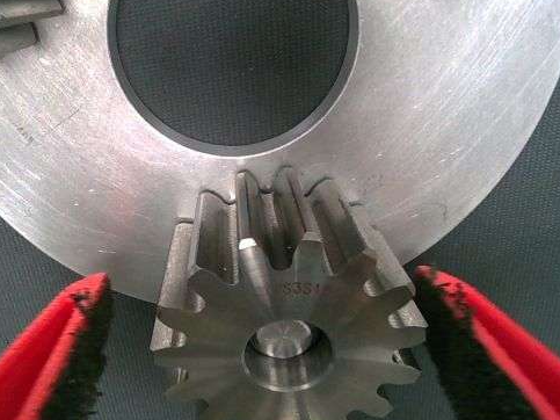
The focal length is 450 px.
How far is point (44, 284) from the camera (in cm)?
12.0
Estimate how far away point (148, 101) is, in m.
0.099
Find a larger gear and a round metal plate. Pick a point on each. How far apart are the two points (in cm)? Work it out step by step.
Larger gear: at (289, 315), depth ~ 7.6 cm
Round metal plate: at (464, 45), depth ~ 8.9 cm
Offset in the image plane ~ 6.2 cm
Depth offset = 8.9 - 7.6 = 1.3 cm
Straight-line distance = sqrt(offset in the image plane**2 + depth offset**2) = sqrt(6.2**2 + 1.3**2) = 6.3 cm
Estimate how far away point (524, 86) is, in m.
0.092
